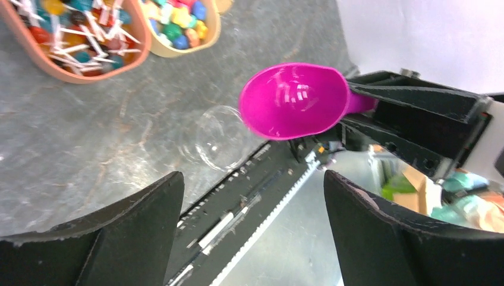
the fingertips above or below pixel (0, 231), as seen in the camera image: Above.
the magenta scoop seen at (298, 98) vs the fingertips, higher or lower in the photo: Higher.
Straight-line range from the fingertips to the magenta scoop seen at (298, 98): 101mm.
